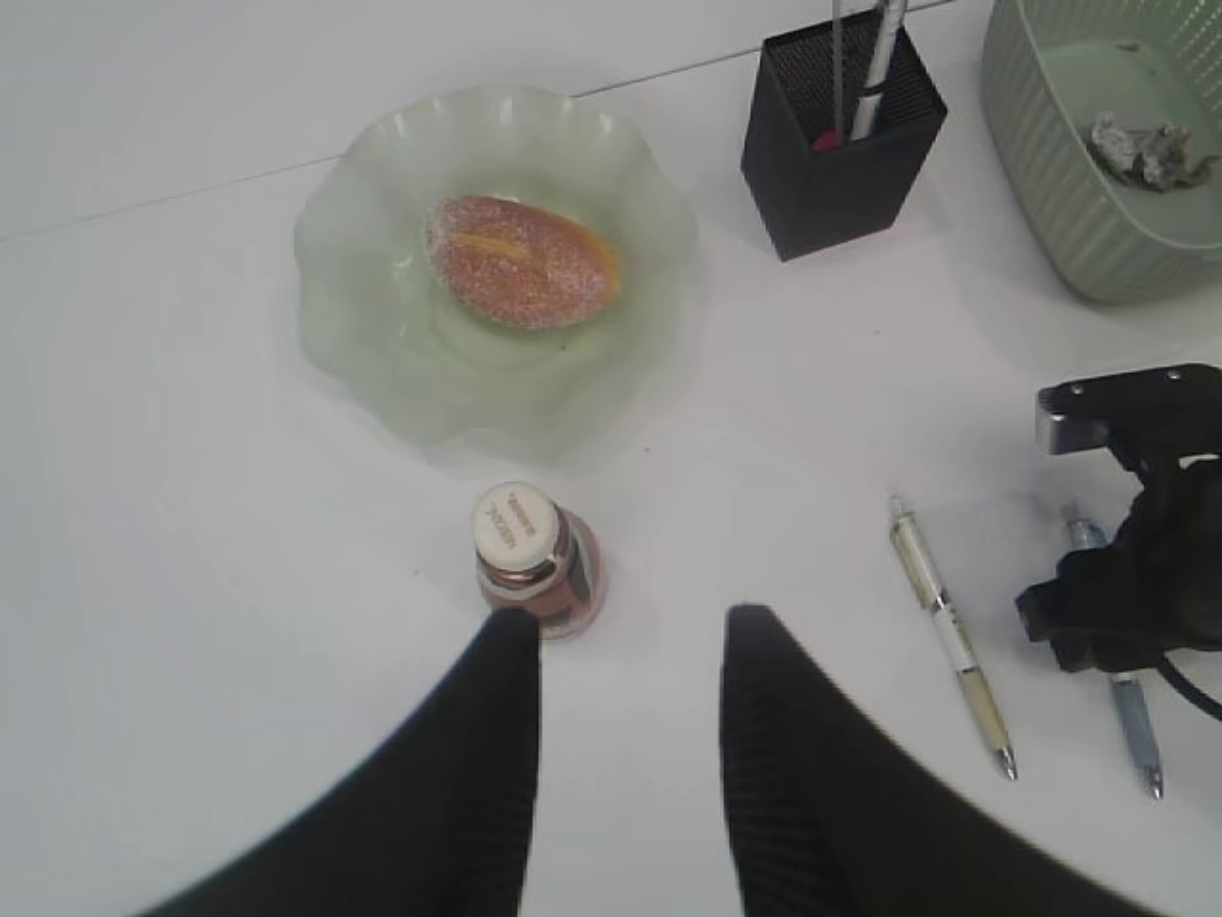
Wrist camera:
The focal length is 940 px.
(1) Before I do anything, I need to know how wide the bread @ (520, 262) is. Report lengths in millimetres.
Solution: That'd be about 65 millimetres.
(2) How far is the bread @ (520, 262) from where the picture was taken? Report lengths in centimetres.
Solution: Close to 49.7 centimetres.
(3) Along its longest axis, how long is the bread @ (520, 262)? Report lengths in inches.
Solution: About 4.3 inches, I think.
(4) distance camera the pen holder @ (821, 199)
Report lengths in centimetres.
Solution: Roughly 50.1 centimetres from the viewpoint.
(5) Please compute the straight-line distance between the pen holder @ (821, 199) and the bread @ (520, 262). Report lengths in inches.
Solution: It's about 6.4 inches.
